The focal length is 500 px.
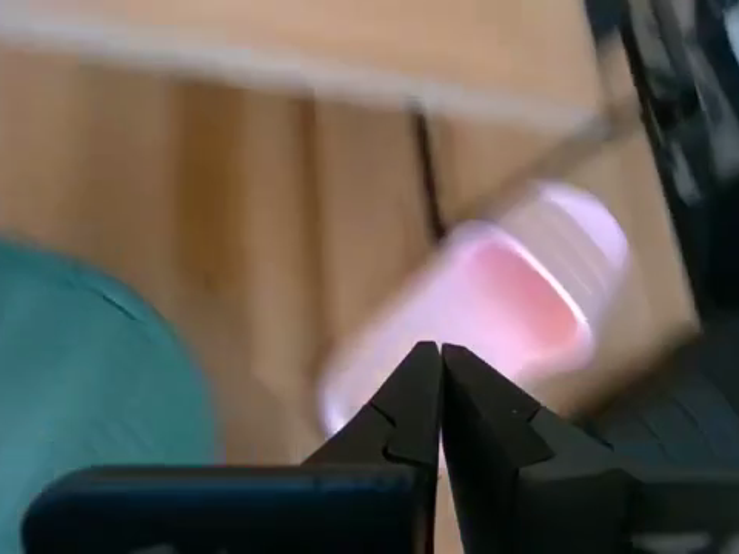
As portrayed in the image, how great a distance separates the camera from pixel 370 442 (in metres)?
0.063

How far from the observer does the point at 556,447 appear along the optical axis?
2.40 inches

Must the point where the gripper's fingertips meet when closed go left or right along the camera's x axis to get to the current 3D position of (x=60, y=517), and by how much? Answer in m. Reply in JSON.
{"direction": "left", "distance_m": 0.039}

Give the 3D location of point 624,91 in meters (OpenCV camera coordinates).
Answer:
(0.239, -0.174, 0.451)

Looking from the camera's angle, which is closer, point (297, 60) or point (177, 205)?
point (297, 60)

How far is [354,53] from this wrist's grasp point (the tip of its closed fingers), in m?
0.109

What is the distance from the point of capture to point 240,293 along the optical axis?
0.273m

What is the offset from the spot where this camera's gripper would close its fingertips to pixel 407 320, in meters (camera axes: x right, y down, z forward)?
(0.006, 0.006, 0.190)

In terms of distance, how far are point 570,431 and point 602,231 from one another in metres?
0.289

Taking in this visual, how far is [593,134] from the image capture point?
41.9 cm

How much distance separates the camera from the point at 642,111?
17.83 inches

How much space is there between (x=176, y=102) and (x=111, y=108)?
0.033m

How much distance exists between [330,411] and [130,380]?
11.3 centimetres

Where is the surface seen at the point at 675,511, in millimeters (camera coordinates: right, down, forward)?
(22, 17, 34)

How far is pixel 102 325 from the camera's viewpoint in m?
0.188

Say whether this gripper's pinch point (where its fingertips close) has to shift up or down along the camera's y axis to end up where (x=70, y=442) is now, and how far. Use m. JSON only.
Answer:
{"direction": "down", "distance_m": 0.036}

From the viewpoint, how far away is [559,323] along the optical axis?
0.309 m

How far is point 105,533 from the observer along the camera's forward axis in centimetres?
3.7

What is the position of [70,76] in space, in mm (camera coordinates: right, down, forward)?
(-158, -106, 273)

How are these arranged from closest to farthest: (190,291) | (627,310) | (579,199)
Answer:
(190,291), (579,199), (627,310)

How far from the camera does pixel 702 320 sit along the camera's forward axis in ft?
1.317

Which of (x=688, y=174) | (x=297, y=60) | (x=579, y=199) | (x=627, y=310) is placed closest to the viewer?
(x=297, y=60)

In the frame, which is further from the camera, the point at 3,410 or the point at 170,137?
the point at 170,137

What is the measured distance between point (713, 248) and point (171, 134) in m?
0.460

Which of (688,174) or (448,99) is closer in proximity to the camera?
(448,99)

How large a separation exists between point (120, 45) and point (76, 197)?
138 mm

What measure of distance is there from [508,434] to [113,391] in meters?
0.162
